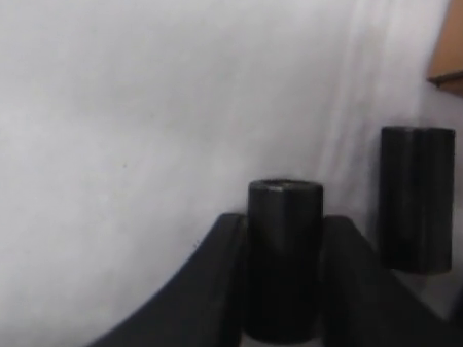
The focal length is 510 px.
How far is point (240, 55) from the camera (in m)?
0.125
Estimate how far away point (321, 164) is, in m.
0.129
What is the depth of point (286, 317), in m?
0.108
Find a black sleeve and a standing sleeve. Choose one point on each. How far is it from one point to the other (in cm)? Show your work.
Black sleeve: at (285, 251), depth ≈ 10.9 cm
Standing sleeve: at (417, 198), depth ≈ 11.8 cm
Gap across the image ≈ 3.2 cm
Depth gap = 11.8 - 10.9 = 0.9 cm
Straight-line distance = √(gap across the image² + depth gap²) = √(3.2² + 0.9²) = 3.3 cm
